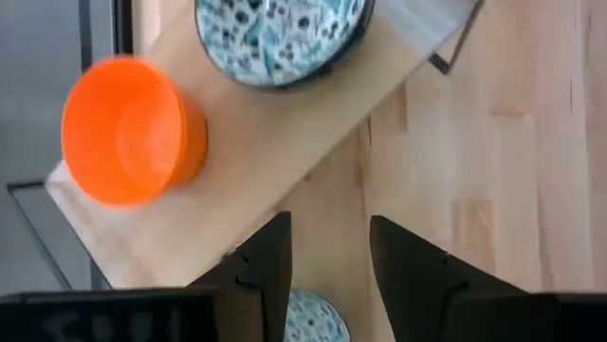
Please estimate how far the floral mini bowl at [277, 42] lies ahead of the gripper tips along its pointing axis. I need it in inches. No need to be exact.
5 inches
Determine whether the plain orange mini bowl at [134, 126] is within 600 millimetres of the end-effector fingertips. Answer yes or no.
yes
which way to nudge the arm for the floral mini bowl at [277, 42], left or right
left
